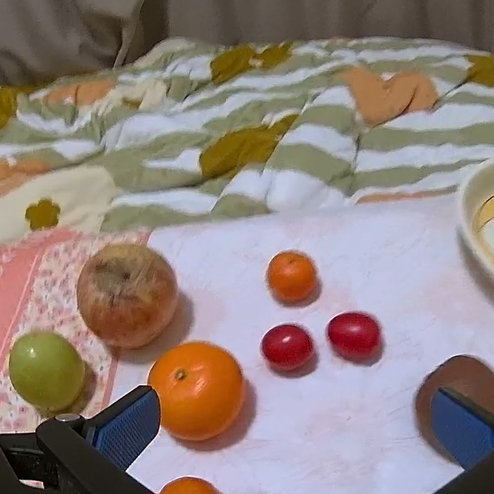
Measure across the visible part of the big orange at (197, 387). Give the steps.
Physical size ≈ 5.5 cm
Opposite edges: (183, 344), (214, 436)
Size in pixels = √((214 − 183)² + (436 − 344)²) = 97 px
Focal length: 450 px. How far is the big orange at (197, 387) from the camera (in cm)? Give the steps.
Distance = focal length × physical size ÷ size in pixels = 450 × 5.5 ÷ 97 = 25.5 cm
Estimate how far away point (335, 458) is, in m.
0.24
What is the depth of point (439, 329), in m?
0.29
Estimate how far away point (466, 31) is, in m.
1.27
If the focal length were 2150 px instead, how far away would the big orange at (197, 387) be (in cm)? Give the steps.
Distance = focal length × physical size ÷ size in pixels = 2150 × 5.5 ÷ 97 = 121.9 cm
